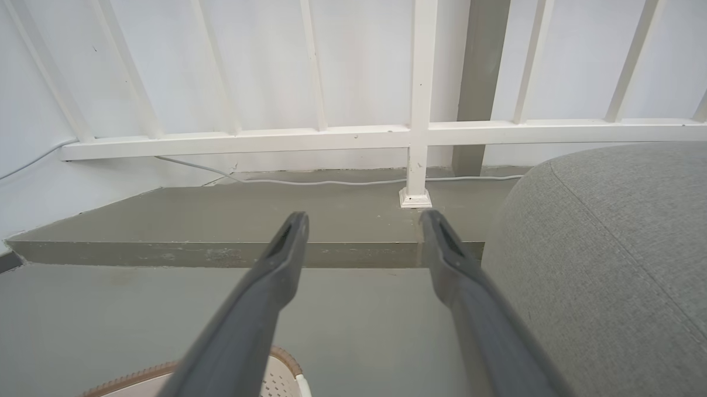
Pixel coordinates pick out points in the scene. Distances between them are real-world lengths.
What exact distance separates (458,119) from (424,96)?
27.1 cm

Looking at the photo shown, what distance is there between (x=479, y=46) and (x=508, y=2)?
103 mm

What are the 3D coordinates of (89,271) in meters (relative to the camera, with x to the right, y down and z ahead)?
(-0.636, 0.175, 0.672)

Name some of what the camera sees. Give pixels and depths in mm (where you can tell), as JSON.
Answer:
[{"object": "raised grey concrete step", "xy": [213, 220], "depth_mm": 686}, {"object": "thin white cable", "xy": [331, 182]}]

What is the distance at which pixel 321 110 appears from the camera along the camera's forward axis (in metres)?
0.591

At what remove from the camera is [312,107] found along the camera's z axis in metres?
0.827

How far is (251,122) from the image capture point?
865mm

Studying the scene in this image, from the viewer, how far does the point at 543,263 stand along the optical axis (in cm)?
25.9

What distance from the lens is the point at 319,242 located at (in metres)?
0.595

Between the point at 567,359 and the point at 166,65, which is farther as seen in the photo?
the point at 166,65

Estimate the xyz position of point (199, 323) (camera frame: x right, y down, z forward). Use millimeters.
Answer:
(-288, 233, 532)

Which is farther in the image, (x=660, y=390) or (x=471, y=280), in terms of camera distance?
(x=660, y=390)

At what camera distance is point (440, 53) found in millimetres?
732

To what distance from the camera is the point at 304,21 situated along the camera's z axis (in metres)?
0.503

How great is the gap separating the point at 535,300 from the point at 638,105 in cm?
84.5

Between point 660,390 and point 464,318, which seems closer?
point 464,318

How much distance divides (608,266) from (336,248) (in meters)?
0.452

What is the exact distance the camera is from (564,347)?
0.713ft
